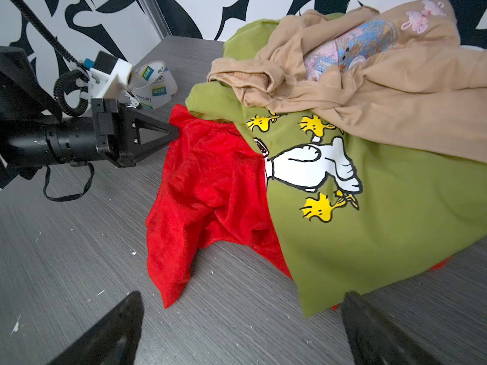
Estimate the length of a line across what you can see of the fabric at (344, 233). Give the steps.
True span ≈ 16.4 cm
Endpoints: (321, 310), (372, 141)
Span in pixels = √((372 − 321)² + (310 − 141)²) = 177 px
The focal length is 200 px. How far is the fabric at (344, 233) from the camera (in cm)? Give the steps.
Depth = focal length × true span ÷ span in pixels = 200 × 16.4 ÷ 177 = 18.5 cm
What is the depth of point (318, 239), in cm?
18.1
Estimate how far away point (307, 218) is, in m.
0.19
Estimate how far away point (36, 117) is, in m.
0.24
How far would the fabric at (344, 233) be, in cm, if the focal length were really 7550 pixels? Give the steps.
Depth = focal length × true span ÷ span in pixels = 7550 × 16.4 ÷ 177 = 699.5 cm
